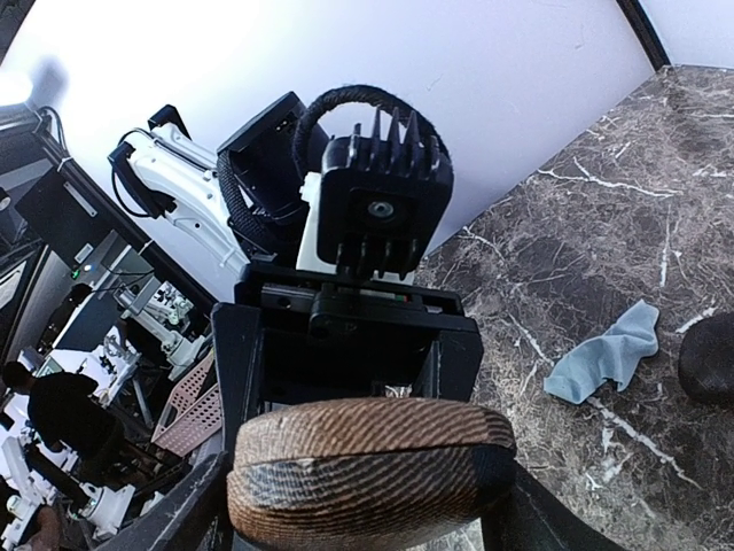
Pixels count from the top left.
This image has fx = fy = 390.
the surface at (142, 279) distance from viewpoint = 0.865 m
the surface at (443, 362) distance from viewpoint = 0.147 m
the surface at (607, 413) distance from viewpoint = 0.249 m
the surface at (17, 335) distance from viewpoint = 3.508 m
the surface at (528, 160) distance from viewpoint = 0.629 m
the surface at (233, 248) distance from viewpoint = 0.434 m
